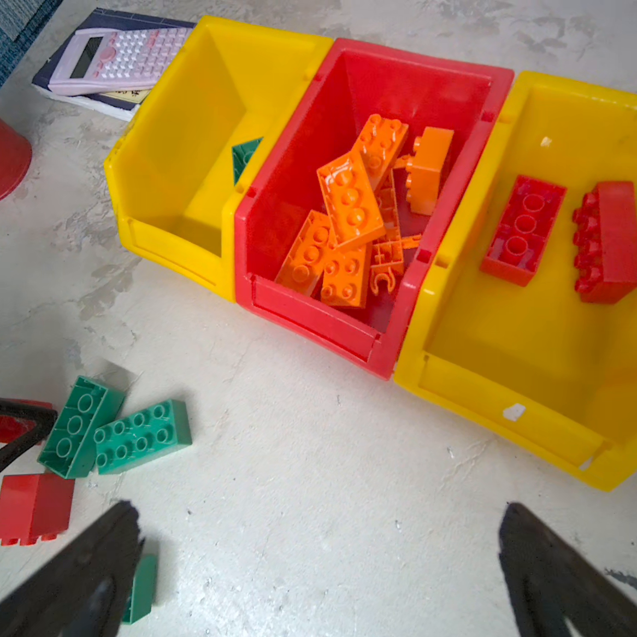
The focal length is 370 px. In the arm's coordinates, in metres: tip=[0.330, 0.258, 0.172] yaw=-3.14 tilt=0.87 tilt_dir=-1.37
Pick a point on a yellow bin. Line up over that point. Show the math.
Yellow bin: at (585, 381)
Going straight down, the gripper lands at: (370, 502)
Gap right in the picture: about 0.135 m
Gap up in the picture: about 0.064 m
Picture right, in the arm's axes = (cos(yaw), sin(yaw)) = (cos(-3.14), sin(-3.14)) = (-1.000, -0.002)
Picture up, in the arm's axes = (-sin(yaw), cos(yaw)) = (0.002, -1.000)
Move = gap right * picture right + gap up * picture up = 0.135 * (-1.000, -0.002) + 0.064 * (0.002, -1.000) = (-0.135, -0.064) m
Target = tip + move = (0.330, 0.258) + (-0.135, -0.064) = (0.195, 0.194) m
Distance to move = sqrt((-0.135)^2 + (-0.064)^2) = 0.149 m
Already lined up (within 0.02 m)? 0.149 >= 0.02, so no
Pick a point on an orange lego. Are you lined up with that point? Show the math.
Orange lego: at (429, 162)
Going straight down, the gripper lands at: (370, 502)
Gap right in the picture: about 0.054 m
Gap up in the picture: about 0.190 m
Picture right, in the arm's axes = (cos(yaw), sin(yaw)) = (cos(-3.14), sin(-3.14)) = (-1.000, -0.002)
Picture up, in the arm's axes = (-sin(yaw), cos(yaw)) = (0.002, -1.000)
Move = gap right * picture right + gap up * picture up = 0.054 * (-1.000, -0.002) + 0.190 * (0.002, -1.000) = (-0.054, -0.190) m
Target = tip + move = (0.330, 0.258) + (-0.054, -0.190) = (0.276, 0.068) m
Distance to move = sqrt((-0.054)^2 + (-0.190)^2) = 0.198 m
Lined up (within 0.02 m)? 0.198 >= 0.02, so no
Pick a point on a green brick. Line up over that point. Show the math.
Green brick: at (93, 403)
Going straight down, the gripper lands at: (370, 502)
Gap right in the picture: about -0.202 m
Gap up in the picture: about 0.063 m
Picture right, in the arm's axes = (cos(yaw), sin(yaw)) = (cos(-3.14), sin(-3.14)) = (-1.000, -0.002)
Picture up, in the arm's axes = (-sin(yaw), cos(yaw)) = (0.002, -1.000)
Move = gap right * picture right + gap up * picture up = -0.202 * (-1.000, -0.002) + 0.063 * (0.002, -1.000) = (0.202, -0.063) m
Target = tip + move = (0.330, 0.258) + (0.202, -0.063) = (0.532, 0.195) m
Distance to move = sqrt(0.202^2 + (-0.063)^2) = 0.212 m
Already lined up (within 0.02 m)? 0.212 >= 0.02, so no
